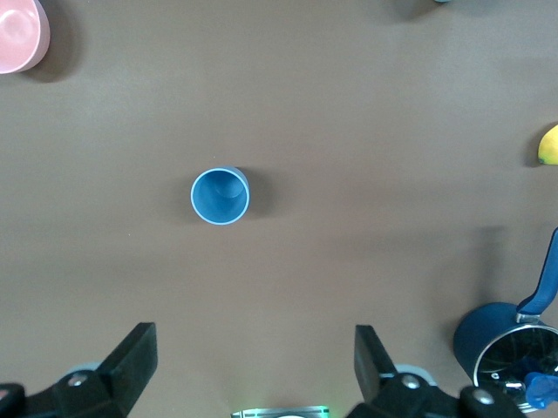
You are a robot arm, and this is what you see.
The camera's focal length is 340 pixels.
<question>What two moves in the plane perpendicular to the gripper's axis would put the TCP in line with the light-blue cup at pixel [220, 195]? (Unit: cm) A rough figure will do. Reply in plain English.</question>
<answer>To line the gripper up with the light-blue cup at pixel [220, 195] in its own frame, it should move 9 cm left and 4 cm up.</answer>
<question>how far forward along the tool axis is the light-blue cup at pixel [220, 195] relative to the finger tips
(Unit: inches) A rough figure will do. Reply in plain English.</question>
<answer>Measured along the approach axis, the fingertips are short of the light-blue cup at pixel [220, 195] by 16 in.</answer>
